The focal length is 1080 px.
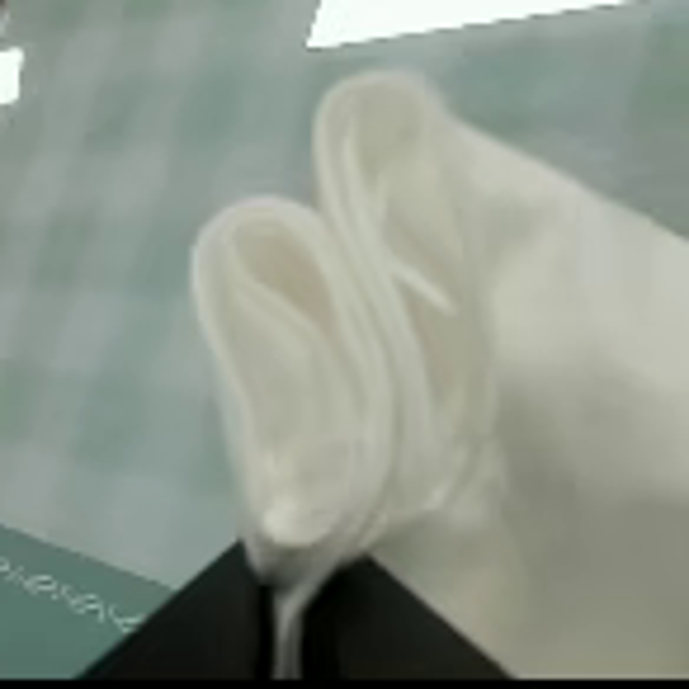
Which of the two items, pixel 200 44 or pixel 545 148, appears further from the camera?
pixel 200 44

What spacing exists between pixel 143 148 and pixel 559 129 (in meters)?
0.236

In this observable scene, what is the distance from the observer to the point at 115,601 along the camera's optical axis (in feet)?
1.462

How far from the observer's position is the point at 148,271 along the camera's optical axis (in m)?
0.500

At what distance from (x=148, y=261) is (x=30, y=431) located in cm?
10.5

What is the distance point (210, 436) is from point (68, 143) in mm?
226

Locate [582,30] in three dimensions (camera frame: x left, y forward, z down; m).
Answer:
(-0.083, 0.382, -0.109)

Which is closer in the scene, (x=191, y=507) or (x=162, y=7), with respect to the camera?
(x=191, y=507)

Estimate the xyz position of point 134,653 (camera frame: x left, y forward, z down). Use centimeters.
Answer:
(2.7, 13.6, 3.9)

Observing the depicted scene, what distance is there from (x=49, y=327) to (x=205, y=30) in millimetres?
168

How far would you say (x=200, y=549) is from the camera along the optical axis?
42.5 centimetres

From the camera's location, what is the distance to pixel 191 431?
44.9 cm

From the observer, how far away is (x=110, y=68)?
580 millimetres

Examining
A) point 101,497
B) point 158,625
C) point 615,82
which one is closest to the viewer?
point 158,625

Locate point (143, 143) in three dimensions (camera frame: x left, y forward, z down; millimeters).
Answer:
(100, 535, -100)

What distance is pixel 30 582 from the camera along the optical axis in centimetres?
48.5

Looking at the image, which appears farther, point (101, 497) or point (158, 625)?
point (101, 497)

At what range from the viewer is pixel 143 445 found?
1.527ft

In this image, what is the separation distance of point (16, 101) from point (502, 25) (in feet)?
1.140

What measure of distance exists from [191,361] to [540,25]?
0.640 ft

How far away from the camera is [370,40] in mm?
452

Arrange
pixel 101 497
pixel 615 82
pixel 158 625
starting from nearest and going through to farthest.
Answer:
pixel 158 625, pixel 615 82, pixel 101 497

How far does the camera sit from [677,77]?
13.82 inches
